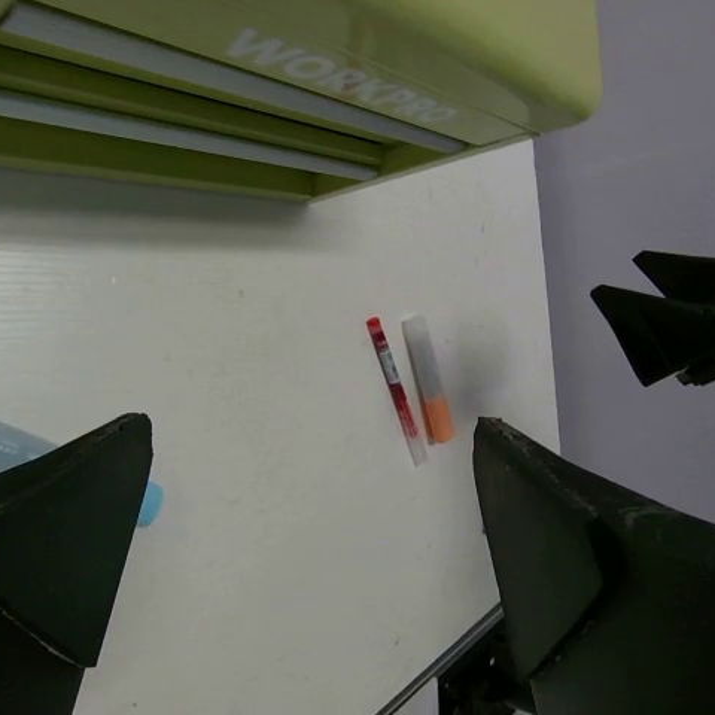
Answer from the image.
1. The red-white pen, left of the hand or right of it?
right
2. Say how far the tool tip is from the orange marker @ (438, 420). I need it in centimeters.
39.7
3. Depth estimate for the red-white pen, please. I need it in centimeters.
51.7
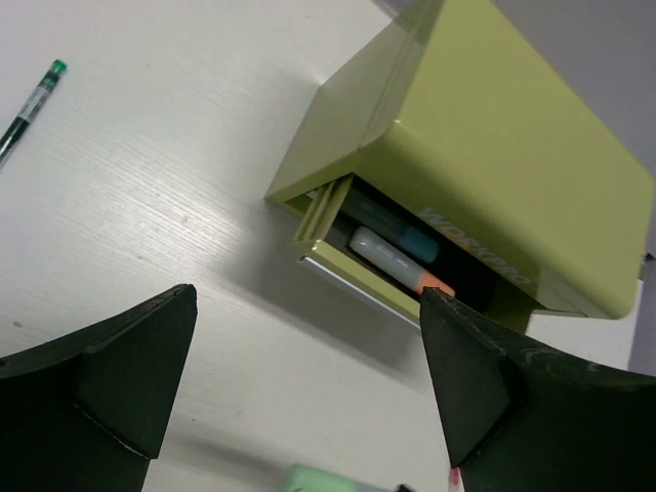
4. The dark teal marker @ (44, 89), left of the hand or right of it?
left
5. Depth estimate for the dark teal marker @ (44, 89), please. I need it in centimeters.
32.3
